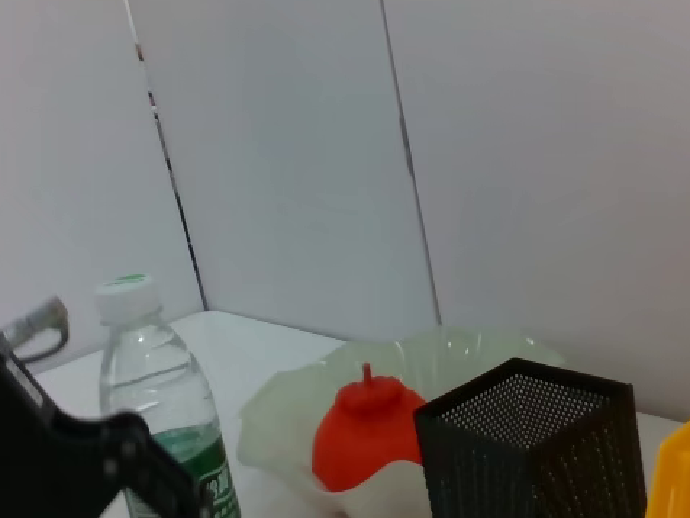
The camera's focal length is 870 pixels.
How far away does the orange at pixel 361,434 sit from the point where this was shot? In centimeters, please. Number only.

52.6

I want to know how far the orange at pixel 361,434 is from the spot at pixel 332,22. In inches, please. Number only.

13.8

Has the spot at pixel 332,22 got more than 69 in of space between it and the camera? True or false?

False.

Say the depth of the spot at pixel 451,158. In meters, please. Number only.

0.660

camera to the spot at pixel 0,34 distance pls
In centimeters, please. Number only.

89.5

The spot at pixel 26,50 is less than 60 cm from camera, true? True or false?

False.

